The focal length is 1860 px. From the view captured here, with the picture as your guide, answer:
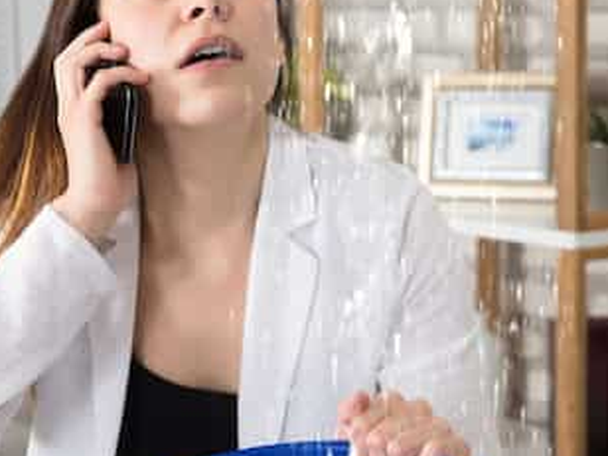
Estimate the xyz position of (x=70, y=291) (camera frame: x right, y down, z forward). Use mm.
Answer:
(-194, 52, 1530)

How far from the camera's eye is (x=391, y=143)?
10.5 feet

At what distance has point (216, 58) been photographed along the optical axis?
5.21ft

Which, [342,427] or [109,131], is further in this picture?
[109,131]

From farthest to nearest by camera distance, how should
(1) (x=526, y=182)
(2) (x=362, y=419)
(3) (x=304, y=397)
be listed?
(1) (x=526, y=182) → (3) (x=304, y=397) → (2) (x=362, y=419)

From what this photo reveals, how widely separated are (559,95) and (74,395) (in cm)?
105

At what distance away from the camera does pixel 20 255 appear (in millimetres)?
1534

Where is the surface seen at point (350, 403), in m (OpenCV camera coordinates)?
(0.03, 0.12, 1.32)

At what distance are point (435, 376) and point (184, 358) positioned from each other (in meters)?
0.25

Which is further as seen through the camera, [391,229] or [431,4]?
[431,4]

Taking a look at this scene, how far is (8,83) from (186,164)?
165 cm

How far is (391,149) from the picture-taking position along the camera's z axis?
3195 mm

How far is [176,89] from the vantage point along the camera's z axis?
1.60 metres

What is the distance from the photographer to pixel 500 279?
10.00ft

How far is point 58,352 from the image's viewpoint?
1552mm

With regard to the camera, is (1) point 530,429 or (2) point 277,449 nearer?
(2) point 277,449

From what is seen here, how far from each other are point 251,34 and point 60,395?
36 cm

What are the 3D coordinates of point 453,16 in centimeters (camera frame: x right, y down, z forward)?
(24, -35, 310)

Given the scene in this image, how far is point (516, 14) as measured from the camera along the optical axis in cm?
299

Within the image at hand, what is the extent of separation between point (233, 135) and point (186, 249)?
0.40ft

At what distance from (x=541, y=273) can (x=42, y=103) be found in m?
1.40

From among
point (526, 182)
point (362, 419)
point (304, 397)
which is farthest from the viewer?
point (526, 182)

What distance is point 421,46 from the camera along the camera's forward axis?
3.17 meters
